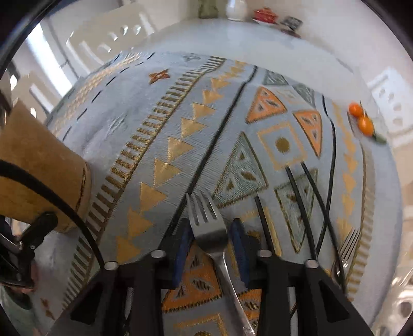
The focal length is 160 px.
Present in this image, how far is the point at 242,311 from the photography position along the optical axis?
0.312 ft

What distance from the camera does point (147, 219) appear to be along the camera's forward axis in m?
0.123

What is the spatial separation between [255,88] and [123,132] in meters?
0.169

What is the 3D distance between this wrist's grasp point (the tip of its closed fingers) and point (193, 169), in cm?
5.1

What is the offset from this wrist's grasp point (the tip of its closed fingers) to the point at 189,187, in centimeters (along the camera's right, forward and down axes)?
(-1.6, 0.2, -3.3)

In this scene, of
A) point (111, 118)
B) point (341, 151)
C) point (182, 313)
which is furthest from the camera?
point (111, 118)

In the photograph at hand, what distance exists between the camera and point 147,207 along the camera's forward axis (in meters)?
0.127

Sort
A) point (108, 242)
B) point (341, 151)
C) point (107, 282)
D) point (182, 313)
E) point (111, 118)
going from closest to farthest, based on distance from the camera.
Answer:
point (107, 282) < point (182, 313) < point (108, 242) < point (341, 151) < point (111, 118)

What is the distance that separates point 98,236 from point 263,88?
0.821 feet

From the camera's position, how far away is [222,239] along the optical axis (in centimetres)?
10.5

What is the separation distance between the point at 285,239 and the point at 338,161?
4.39 inches

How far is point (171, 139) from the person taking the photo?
14.8cm

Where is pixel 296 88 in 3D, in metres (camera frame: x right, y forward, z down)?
(0.142, 0.192, -0.152)

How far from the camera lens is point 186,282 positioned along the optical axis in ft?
0.348

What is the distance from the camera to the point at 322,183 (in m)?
0.128

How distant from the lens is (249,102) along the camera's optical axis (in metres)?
0.162

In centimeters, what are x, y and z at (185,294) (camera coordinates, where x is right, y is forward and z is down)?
(-1.8, 10.3, 8.7)

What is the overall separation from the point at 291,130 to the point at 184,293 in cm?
18.5

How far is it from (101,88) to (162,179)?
0.758ft

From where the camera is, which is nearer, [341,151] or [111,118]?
[341,151]

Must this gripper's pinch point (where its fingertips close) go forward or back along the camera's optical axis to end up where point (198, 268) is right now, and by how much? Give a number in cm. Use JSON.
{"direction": "back", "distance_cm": 1.9}

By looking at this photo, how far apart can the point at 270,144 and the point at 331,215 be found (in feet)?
0.307

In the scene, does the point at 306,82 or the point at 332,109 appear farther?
the point at 306,82

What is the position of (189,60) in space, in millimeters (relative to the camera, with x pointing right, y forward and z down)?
(-33, 223, -221)

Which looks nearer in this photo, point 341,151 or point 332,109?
point 341,151

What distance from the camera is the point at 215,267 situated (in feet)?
0.360

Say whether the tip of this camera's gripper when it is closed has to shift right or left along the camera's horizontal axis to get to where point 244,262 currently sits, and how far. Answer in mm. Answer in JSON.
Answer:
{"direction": "right", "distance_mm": 18}
